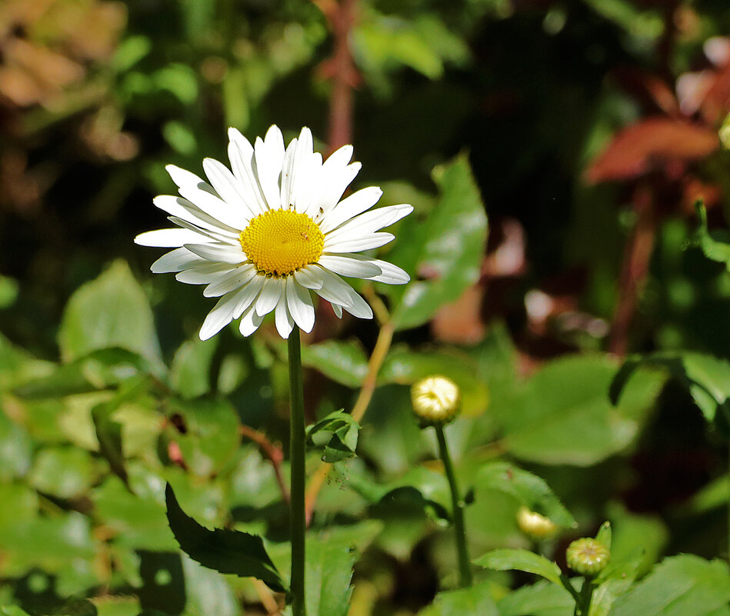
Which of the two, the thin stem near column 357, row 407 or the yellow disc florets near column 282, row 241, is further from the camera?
thin stem

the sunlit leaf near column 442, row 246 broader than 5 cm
no

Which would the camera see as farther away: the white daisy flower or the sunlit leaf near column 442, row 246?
sunlit leaf

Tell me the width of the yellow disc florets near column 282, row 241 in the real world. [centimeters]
1.8

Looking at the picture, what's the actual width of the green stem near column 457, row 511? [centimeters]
0.2

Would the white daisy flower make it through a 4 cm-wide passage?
no

